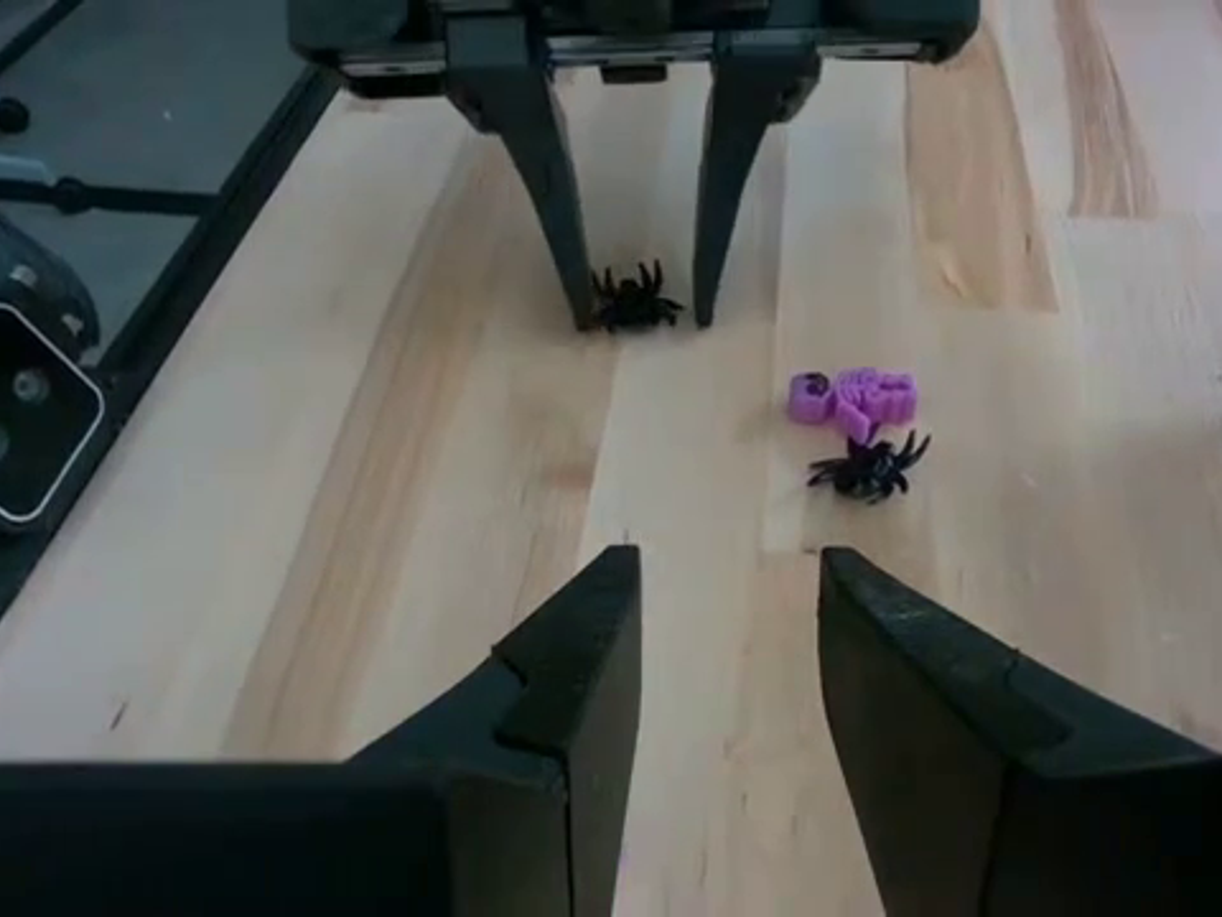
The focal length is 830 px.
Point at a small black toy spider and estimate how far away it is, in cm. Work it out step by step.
Location: (866, 472)
Edges: (810, 477), (916, 464)
Size in the image = √((916 − 810)² + (477 − 464)²) = 107 px
Actual size ≈ 2.8 cm
Distance = focal length × actual size / size in the image = 830 × 2.8 / 107 = 21.7 cm
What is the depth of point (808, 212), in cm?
28.7
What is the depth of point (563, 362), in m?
0.250
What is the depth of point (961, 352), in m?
0.247
